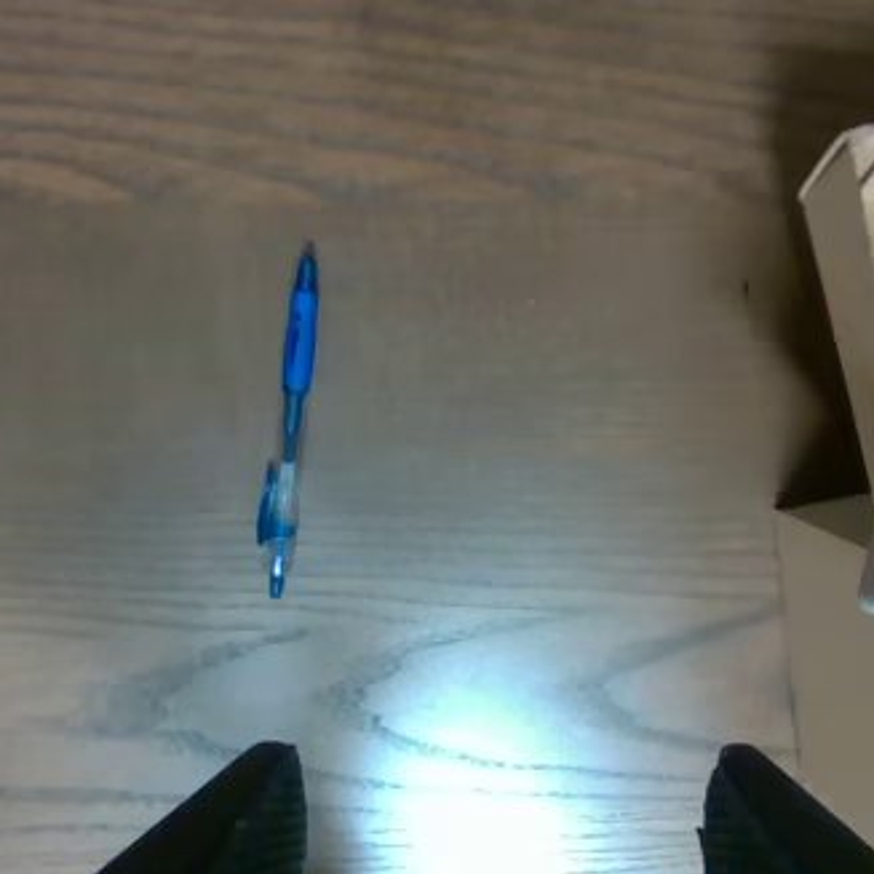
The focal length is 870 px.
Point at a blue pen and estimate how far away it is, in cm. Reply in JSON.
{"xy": [281, 509], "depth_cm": 36.9}
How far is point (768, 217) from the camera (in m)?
0.376
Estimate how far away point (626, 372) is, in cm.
38.0
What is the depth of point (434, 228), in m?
0.361
